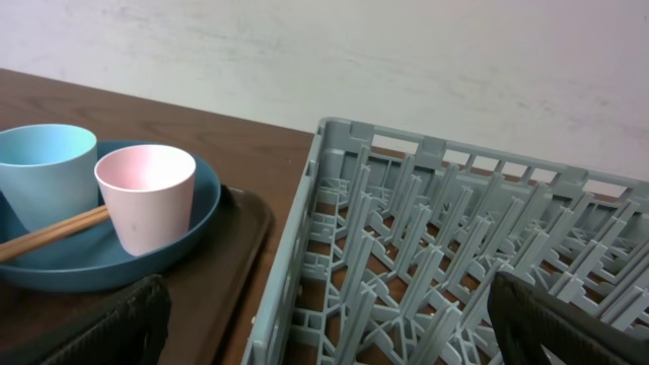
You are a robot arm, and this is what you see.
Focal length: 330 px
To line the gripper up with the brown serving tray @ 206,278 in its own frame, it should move 10.4 cm to the left and 12.9 cm down.
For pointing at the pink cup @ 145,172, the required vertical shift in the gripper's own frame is down.
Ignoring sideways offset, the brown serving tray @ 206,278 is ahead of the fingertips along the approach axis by 15.8 cm.
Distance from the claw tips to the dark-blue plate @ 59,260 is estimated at 29.1 cm.
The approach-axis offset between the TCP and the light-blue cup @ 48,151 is 20.9 cm.
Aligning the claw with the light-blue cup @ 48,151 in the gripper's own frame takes 25.2 cm to the left and 2.8 cm down.
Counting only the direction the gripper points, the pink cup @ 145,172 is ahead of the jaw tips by 20.8 cm.
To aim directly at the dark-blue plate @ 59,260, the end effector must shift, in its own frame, down.
